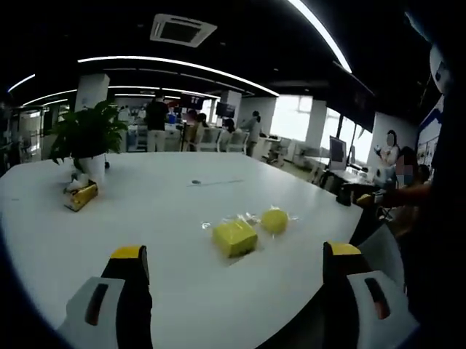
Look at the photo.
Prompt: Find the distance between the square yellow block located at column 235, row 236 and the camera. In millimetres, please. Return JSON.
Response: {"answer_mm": 321}

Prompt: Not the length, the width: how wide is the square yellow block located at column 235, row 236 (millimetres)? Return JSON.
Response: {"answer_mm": 95}

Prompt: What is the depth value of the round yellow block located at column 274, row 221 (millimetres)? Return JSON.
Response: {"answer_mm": 411}

